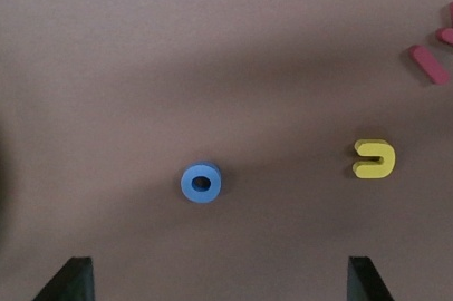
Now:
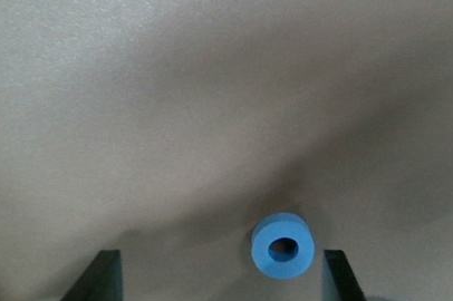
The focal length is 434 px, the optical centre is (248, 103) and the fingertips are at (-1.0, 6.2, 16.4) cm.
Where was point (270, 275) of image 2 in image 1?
[189, 198]
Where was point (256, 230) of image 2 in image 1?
[187, 168]
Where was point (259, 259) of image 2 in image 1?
[184, 186]
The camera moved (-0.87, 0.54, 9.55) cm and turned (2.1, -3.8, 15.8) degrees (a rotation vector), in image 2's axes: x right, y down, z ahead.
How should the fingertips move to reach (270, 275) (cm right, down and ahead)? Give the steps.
Same point in image 1: (189, 198)
Lens distortion: small
Without the rotation = (189, 198) rotated by (-2.1, 3.8, -15.8) degrees = (248, 223)
Shift in y = 223 - 275 = -52 px
Pixels from centre = 223 - 103 = 120 px
Depth = (focal length · move down - pixels from centre · move ahead) / shift = (434 · 0.54 - 120 · 9.55) / (-52) = (234.36 - 1146) / (-52) = -911.64 / (-52) = 17.5 cm
Right of the camera = (x - centre x) · depth / focal length = (270 - 248) · 17.5 / 434 = 0.9 cm
Down from the camera = (y - centre y) · depth / focal length = (275 - 103) · 17.5 / 434 = 6.9 cm
Offset = (right, down, depth) - fingertips = (0.9, 6.9, 17.5) - (-1.0, 6.2, 16.4) = (1.9, 0.7, 1.1) cm
If I closed now, would that point be between the fingertips? maybe
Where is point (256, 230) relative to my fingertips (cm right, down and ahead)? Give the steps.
Same point in image 1: (187, 168)
Lens distortion: small
Without the rotation = (187, 168) rotated by (-2.1, 3.8, -15.8) degrees = (238, 194)
Shift in y = 194 - 230 = -36 px
Pixels from centre = 194 - 103 = 91 px
Depth = (focal length · move down - pixels from centre · move ahead) / shift = (434 · 0.54 - 91 · 9.55) / (-36) = (234.36 - 869.05) / (-36) = -634.69 / (-36) = 17.6 cm
Right of the camera = (x - centre x) · depth / focal length = (256 - 248) · 17.6 / 434 = 0.3 cm
Down from the camera = (y - centre y) · depth / focal length = (230 - 103) · 17.6 / 434 = 5.2 cm
Offset = (right, down, depth) - fingertips = (0.3, 5.2, 17.6) - (-1.0, 6.2, 16.4) = (1.3, -1.0, 1.2) cm
If I closed now, would that point be between the fingertips? maybe
